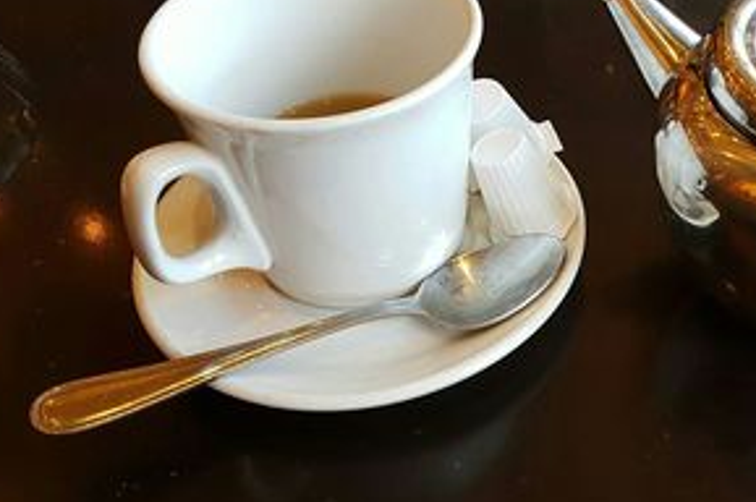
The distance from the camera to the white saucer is 44.8 centimetres.
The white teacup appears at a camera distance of 42.2 centimetres.
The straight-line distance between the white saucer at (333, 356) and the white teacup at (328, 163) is 6.0 centimetres.
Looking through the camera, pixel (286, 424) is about 44.9 centimetres away.
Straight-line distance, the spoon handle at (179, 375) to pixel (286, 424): 3.6 centimetres.
